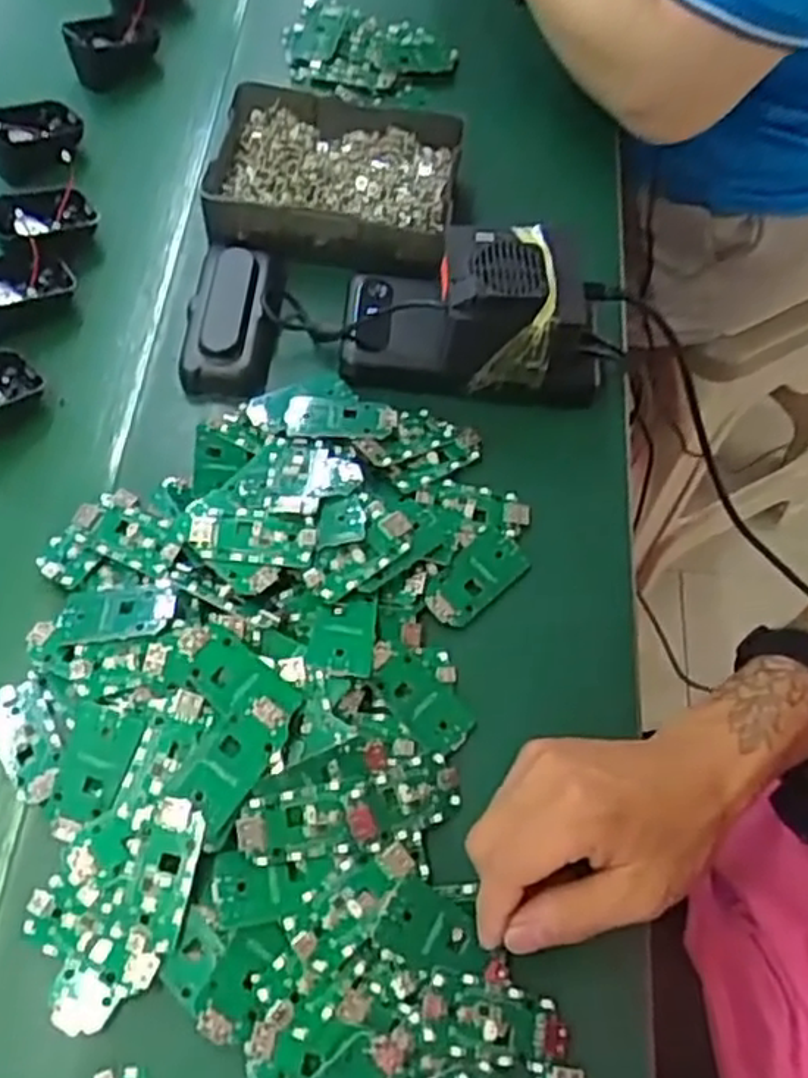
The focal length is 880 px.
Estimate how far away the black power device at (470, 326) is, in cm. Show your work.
Edge pixels: (344, 315), (592, 315)
Actual span: about 14.4 cm
Span in the image = 592 - 344 = 248 px
Depth = focal length * actual span / span in the image = 880 * 14.4 / 248 = 51.1 cm
